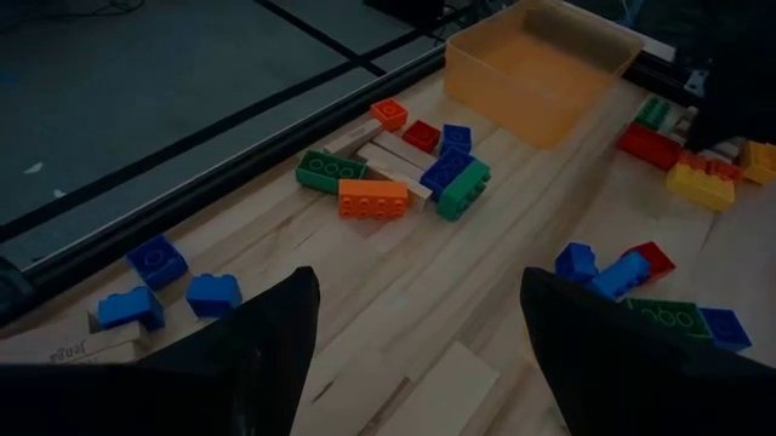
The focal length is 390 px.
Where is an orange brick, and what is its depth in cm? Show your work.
Location: (372, 199)
Opposite edges: (338, 198), (407, 200)
Size in the image = √((407 - 338)² + (200 - 198)²) = 69 px
Actual size ≈ 6.4 cm
Distance from the camera = focal length × actual size / size in the image = 390 × 6.4 / 69 = 36.2 cm
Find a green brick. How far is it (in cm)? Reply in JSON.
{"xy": [321, 168], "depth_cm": 39.3}
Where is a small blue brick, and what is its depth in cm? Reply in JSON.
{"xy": [133, 307], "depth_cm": 27.4}
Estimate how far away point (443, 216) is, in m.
0.395
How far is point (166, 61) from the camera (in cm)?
193.2
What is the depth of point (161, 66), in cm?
190.1
